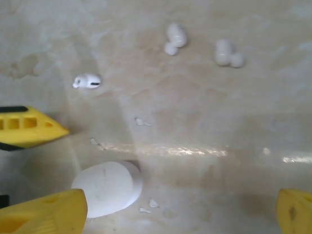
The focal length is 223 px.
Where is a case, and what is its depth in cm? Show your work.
Location: (106, 187)
Edges: (100, 163), (116, 211)
Apparent size = sqrt((116 - 100)^2 + (211 - 163)^2) = 51 px
Real size ≈ 4.0 cm
Depth = focal length * real size / apparent size = 223 * 4.0 / 51 = 17.5 cm
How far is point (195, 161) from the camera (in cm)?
18.5
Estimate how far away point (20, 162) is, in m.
0.234
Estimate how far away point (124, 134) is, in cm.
20.6
